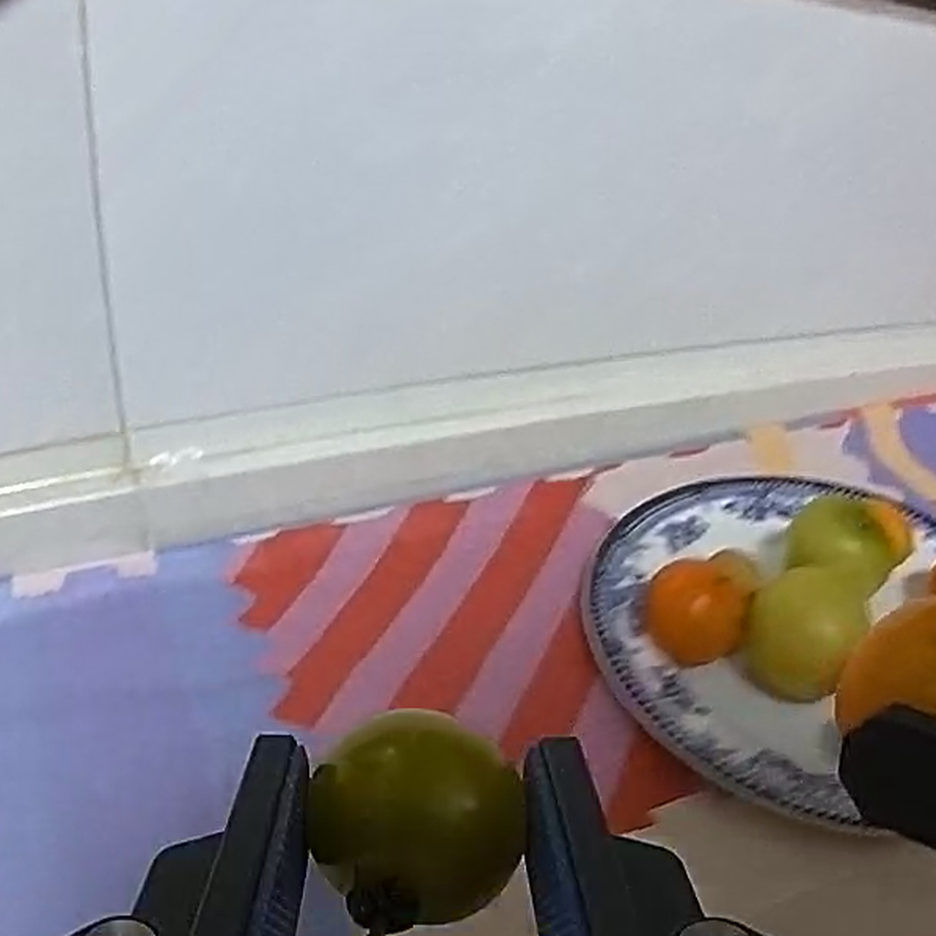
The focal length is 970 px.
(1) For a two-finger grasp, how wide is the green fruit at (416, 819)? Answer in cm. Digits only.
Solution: 2.7
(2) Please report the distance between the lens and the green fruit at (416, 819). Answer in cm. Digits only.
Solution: 11.0
